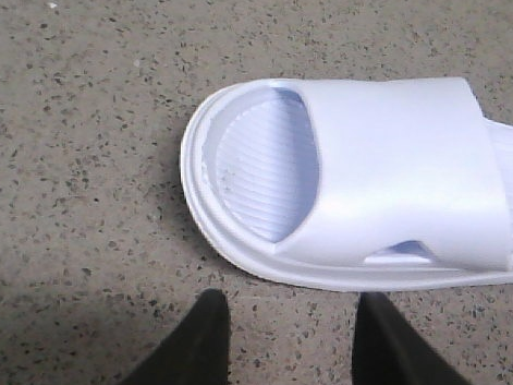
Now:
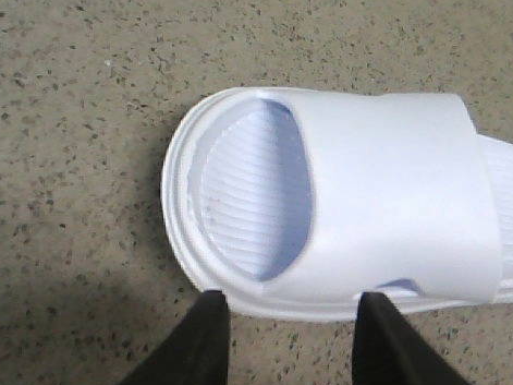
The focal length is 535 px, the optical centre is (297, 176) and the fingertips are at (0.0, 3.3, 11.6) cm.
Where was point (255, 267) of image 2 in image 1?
[270, 233]
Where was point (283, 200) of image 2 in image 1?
[296, 179]
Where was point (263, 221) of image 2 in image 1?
[277, 196]
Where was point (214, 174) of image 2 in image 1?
[230, 151]
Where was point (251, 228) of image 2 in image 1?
[265, 201]
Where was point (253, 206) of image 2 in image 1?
[268, 183]
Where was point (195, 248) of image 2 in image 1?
[211, 209]
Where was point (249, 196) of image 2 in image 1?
[264, 174]
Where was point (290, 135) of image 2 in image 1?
[303, 123]
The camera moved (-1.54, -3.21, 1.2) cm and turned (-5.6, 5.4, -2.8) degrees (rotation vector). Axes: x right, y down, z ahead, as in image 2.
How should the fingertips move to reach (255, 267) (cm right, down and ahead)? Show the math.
Same point in image 1: (270, 233)
Lens distortion: small
With the camera's turn undone = (270, 233) rotated by (5.6, -5.4, 2.8) degrees = (218, 178)
Parallax in y = 178 - 267 = -89 px
Pixels from centre = 178 - 176 = 2 px
Depth = (focal length × move down - pixels from centre × move ahead) / parallax = (535 × (-3.21) - 2 × 1.2) / (-89) = (-1717.35 - 2.4) / (-89) = -1719.75 / (-89) = 19.3 cm
Right of the camera = (x - centre x) × depth / focal length = (255 - 297) × 19.3 / 535 = -1.5 cm
Down from the camera = (y - centre y) × depth / focal length = (267 - 176) × 19.3 / 535 = 3.3 cm
From the fingertips = (right, down, depth) - fingertips = (-1.5, 3.3, 19.3) - (0.0, 3.3, 11.6) = (-1.5, 0.0, 7.7) cm
Between the fingers? no
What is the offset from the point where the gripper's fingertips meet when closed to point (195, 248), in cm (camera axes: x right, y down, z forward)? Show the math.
Same point in image 1: (211, 209)
Lens distortion: small
With the camera's turn undone = (211, 209) rotated by (5.6, -5.4, 2.8) degrees = (158, 151)
Parallax in y = 151 - 248 = -97 px
Pixels from centre = 151 - 176 = -25 px
Depth = (focal length × move down - pixels from centre × move ahead) / parallax = (535 × (-3.21) - (-25) × 1.2) / (-97) = (-1717.35 - (-30)) / (-97) = -1687.35 / (-97) = 17.4 cm
Right of the camera = (x - centre x) × depth / focal length = (195 - 297) × 17.4 / 535 = -3.3 cm
Down from the camera = (y - centre y) × depth / focal length = (248 - 176) × 17.4 / 535 = 2.3 cm
From the fingertips = (right, down, depth) - fingertips = (-3.3, 2.3, 17.4) - (0.0, 3.3, 11.6) = (-3.3, -1.0, 5.8) cm
Between the fingers? no
